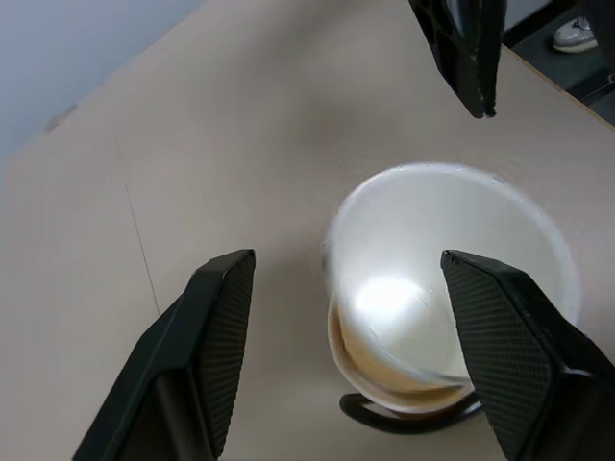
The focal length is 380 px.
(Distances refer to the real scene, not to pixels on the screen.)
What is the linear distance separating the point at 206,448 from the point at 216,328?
0.022 m

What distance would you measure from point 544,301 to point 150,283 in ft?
1.190

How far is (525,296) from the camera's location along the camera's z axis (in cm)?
7.0

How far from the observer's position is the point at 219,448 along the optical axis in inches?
2.81

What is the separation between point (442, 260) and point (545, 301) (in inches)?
1.53

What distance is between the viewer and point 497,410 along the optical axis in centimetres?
7.5

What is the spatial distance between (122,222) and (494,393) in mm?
421

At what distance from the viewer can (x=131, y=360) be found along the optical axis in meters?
0.062

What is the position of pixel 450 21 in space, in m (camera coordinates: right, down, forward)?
(0.036, -0.053, 0.094)

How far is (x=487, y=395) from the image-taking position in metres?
0.079

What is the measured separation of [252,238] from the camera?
0.337 meters

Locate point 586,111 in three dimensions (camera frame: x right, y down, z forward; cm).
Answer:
(20.6, -9.0, 27.5)

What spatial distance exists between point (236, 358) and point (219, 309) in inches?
0.62

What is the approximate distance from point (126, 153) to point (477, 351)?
1.549 feet

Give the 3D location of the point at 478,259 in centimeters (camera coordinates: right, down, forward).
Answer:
(4.0, 0.6, 9.0)

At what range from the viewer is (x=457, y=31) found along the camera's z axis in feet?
0.303

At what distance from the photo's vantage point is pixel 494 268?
0.265 feet

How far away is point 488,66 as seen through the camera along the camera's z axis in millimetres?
93
